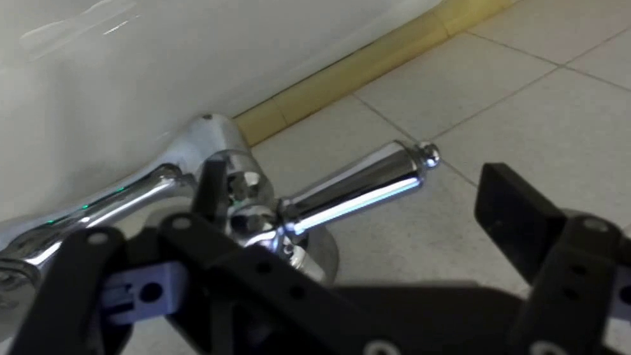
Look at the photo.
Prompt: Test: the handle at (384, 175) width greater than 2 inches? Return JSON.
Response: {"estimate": false}

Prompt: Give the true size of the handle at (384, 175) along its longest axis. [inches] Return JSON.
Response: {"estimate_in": 2.5}

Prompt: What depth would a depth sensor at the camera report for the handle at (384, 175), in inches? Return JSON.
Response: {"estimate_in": 6.7}

